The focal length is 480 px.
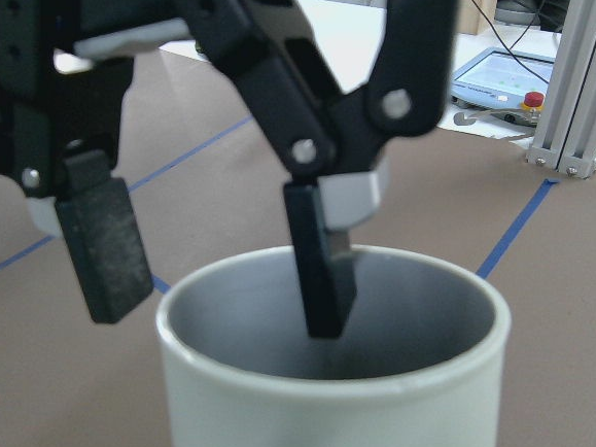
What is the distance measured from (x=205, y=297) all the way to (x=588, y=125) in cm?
48.1

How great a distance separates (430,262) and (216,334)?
0.07 metres

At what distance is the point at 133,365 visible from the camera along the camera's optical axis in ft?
1.27

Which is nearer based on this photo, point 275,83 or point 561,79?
point 275,83

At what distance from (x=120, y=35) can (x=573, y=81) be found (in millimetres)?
480

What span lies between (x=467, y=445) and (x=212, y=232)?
420 mm

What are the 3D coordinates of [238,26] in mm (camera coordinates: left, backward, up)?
(13, -100, 42)

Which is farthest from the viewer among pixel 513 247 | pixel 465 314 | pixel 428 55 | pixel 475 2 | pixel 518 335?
pixel 475 2

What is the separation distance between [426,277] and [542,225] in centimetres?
38.2

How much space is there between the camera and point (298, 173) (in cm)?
11.1

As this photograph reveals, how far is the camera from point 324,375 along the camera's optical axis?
0.17 m

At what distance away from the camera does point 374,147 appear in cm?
10.7

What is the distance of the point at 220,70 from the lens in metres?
0.11

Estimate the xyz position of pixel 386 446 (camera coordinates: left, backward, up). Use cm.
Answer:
(-1.8, -10.0, -4.7)

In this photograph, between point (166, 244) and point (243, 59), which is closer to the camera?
point (243, 59)

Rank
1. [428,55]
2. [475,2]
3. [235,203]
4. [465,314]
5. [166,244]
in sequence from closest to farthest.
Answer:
[428,55], [465,314], [166,244], [235,203], [475,2]

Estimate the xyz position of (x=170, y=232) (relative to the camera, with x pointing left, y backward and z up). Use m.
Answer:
(0.139, -0.514, -0.009)

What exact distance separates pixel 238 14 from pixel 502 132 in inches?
29.49

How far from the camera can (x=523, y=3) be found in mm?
1335

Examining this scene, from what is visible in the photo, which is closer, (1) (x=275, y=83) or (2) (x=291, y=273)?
(1) (x=275, y=83)

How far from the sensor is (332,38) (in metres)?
1.21

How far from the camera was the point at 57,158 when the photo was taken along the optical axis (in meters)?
0.13

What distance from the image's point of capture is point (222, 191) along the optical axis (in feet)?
1.85
